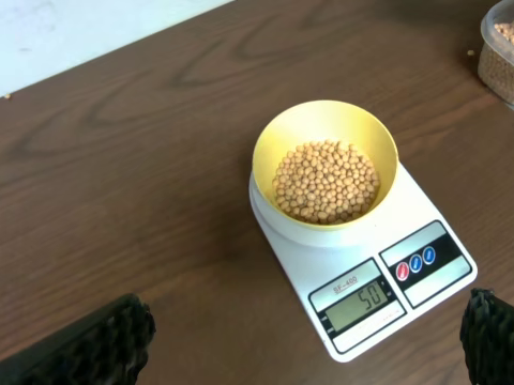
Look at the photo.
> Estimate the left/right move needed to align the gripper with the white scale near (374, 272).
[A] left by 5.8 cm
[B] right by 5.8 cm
[B]
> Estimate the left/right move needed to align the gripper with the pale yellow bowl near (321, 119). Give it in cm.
right by 1.2 cm
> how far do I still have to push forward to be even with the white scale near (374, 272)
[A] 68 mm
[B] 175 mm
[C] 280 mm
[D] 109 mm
[B]
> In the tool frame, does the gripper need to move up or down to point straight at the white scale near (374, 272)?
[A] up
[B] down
[B]
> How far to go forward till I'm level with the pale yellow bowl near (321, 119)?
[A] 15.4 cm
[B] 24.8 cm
[B]
